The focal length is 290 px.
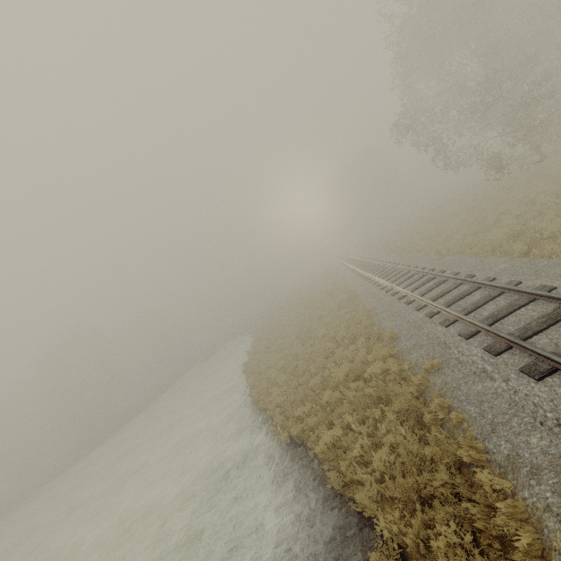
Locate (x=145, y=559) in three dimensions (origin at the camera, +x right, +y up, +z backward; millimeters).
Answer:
(-4528, -9369, -9678)

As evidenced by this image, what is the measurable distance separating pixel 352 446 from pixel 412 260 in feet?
50.6

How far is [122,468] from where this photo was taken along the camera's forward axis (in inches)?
883

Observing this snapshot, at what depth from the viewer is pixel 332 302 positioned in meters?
24.0

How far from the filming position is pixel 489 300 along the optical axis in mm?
8571

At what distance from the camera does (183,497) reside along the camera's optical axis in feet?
38.4

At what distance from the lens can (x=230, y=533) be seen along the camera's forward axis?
8.04m

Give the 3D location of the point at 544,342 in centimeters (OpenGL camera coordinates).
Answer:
(546, -128, -589)

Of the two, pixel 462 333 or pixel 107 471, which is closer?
pixel 462 333

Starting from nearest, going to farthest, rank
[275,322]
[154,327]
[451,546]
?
[451,546]
[275,322]
[154,327]

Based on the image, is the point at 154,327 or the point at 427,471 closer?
the point at 427,471

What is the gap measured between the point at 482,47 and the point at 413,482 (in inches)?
1346

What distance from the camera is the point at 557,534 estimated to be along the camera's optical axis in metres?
3.45

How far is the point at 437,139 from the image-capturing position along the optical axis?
24029mm

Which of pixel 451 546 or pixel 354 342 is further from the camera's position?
pixel 354 342

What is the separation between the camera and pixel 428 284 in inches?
521

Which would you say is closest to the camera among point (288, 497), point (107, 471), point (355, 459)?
point (355, 459)

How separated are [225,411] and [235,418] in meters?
2.68

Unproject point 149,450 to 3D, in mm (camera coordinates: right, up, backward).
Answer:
(-9922, -12932, -21896)
